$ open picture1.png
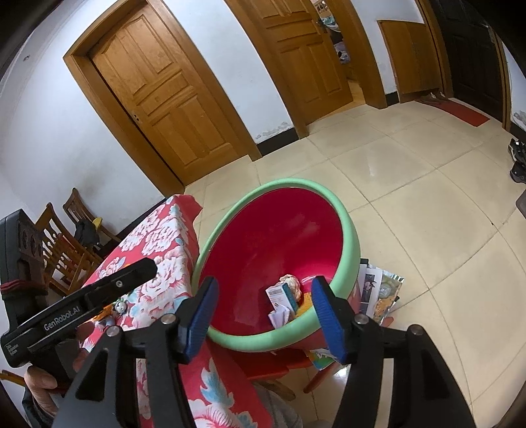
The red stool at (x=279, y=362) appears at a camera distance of 308 millimetres.
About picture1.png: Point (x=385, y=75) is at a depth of 1191 millimetres.
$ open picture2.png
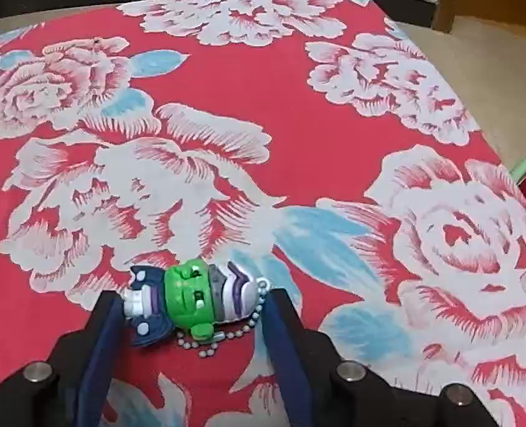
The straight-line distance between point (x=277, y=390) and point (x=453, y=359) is 66 millimetres.
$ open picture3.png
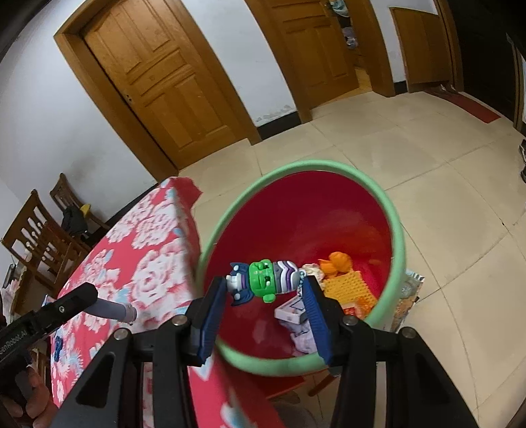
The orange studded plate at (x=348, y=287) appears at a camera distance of 351 millimetres.
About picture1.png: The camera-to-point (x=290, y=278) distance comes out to 443 millimetres.
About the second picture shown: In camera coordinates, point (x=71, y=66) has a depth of 222 millimetres.
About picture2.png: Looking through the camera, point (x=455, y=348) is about 124 millimetres away.
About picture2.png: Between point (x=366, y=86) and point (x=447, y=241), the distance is 106 millimetres.
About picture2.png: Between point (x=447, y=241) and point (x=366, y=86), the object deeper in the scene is point (x=366, y=86).
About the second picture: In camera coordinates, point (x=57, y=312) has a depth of 126 millimetres.
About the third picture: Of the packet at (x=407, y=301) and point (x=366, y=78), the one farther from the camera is point (x=366, y=78).
